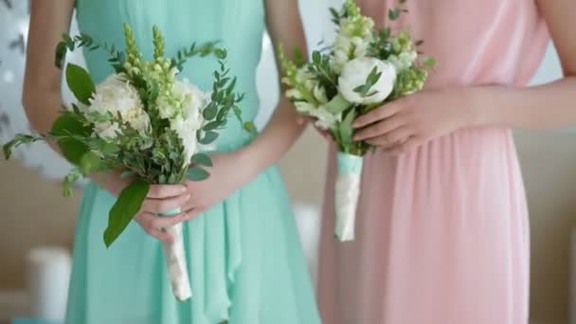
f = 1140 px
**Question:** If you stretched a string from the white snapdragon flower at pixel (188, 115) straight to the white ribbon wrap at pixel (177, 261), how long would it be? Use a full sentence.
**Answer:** distance from the white snapdragon flower at pixel (188, 115) to the white ribbon wrap at pixel (177, 261) is roughly 0.25 m

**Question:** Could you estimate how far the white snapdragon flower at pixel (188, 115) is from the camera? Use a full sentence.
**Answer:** From the viewpoint of this photo, the white snapdragon flower at pixel (188, 115) is 1.63 m away.

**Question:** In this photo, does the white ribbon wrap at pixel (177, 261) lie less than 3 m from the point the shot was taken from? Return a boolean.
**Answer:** True

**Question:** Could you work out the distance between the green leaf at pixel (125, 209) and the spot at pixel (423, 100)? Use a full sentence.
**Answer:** The actual distance between the green leaf at pixel (125, 209) and the spot at pixel (423, 100) is close to 0.53 m.

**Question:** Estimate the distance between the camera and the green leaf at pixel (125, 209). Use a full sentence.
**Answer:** Along the camera's viewing axis, the green leaf at pixel (125, 209) is 1.63 m out.

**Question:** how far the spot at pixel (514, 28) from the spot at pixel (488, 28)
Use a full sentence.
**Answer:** The estimated distance from the spot at pixel (488, 28) to the spot at pixel (514, 28) is 0.05 m.

